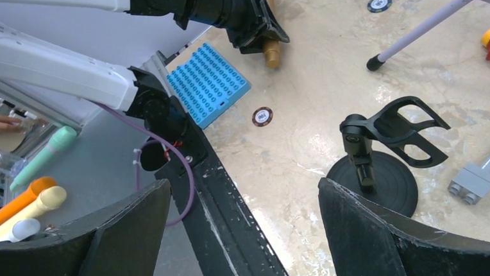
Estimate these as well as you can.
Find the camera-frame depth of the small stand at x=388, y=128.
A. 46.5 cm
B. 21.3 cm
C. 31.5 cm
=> B. 21.3 cm
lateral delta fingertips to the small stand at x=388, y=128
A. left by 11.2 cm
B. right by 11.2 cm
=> B. right by 11.2 cm
